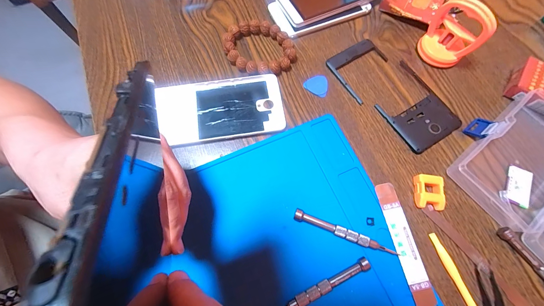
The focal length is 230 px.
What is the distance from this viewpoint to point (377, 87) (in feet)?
0.96

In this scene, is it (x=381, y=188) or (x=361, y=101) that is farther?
(x=361, y=101)

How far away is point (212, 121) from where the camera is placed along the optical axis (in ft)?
0.90

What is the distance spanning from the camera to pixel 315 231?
0.770 ft

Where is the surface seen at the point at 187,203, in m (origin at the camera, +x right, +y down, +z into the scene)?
(-0.066, 0.039, 0.182)

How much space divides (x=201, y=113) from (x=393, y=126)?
0.23 m

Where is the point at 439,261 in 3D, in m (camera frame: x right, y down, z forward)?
(0.162, 0.105, 0.227)

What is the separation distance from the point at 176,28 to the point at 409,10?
31.8cm

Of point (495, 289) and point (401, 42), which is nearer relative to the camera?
point (495, 289)

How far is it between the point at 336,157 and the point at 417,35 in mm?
218

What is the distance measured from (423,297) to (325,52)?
11.39 inches

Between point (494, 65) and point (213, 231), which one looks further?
point (494, 65)

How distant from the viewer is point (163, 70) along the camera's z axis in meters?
0.30

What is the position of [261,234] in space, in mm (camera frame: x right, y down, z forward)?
(-10, 81, 233)

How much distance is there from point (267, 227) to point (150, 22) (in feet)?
1.05

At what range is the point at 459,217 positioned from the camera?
0.24 meters

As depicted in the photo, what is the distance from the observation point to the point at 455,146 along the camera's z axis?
0.27m

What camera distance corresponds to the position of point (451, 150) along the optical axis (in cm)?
26.5

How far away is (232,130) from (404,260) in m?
0.22

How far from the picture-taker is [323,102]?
0.28 metres

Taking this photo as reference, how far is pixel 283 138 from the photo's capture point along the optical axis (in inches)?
10.47
